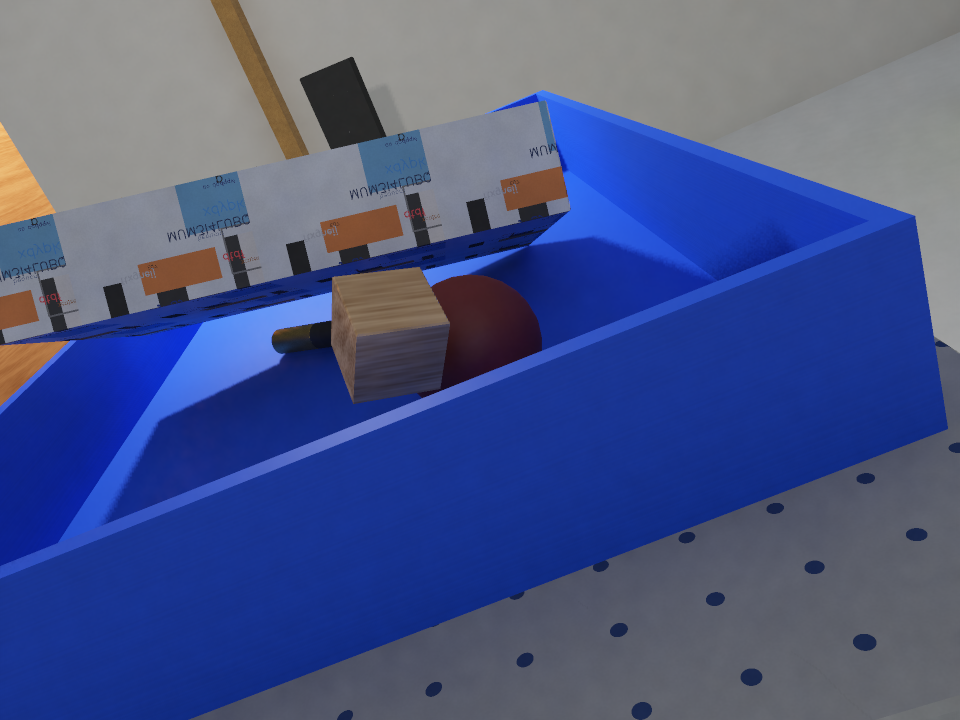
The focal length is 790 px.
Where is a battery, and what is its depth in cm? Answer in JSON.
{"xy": [302, 337], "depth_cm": 55.0}
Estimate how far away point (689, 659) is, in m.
0.213
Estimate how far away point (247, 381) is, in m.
0.553
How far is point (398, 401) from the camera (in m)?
0.427
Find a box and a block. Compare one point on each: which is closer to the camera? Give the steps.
Box: at (282, 230), depth ≈ 38.6 cm
Block: at (388, 333), depth ≈ 29.1 cm
Compare the depths: 29.1 < 38.6
Closer to the camera: block
